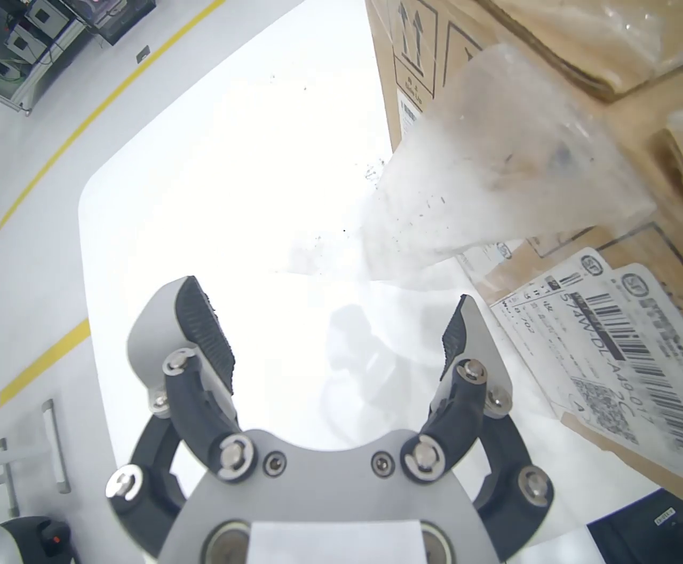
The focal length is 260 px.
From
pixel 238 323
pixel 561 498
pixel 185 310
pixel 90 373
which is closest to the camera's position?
pixel 185 310

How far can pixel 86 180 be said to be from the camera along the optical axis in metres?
1.44

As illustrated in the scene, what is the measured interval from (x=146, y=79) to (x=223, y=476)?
2174mm

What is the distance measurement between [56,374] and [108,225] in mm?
1559

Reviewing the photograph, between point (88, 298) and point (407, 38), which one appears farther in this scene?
point (88, 298)

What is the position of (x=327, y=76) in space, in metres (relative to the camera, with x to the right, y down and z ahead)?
(-0.006, -0.228, 0.271)

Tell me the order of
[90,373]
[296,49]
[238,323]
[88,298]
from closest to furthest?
1. [238,323]
2. [296,49]
3. [88,298]
4. [90,373]

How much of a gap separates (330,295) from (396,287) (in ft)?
0.19

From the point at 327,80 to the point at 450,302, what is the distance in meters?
0.27

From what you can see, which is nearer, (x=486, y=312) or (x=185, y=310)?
(x=185, y=310)

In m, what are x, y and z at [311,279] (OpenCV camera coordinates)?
(-0.019, -0.004, 0.237)

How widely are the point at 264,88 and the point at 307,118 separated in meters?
0.08

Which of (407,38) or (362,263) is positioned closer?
(407,38)

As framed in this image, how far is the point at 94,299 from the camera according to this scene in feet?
1.08

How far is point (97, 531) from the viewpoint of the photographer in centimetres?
99.9

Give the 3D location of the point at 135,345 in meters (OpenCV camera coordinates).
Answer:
(-0.066, 0.021, 0.083)

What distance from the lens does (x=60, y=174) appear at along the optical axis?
155.9 cm

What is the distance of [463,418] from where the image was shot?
2.63 inches

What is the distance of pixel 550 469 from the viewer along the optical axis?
0.16 metres

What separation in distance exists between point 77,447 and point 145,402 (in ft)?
4.84

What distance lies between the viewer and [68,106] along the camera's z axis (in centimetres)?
171.1

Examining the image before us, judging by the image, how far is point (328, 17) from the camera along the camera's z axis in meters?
0.28

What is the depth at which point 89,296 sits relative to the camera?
333mm
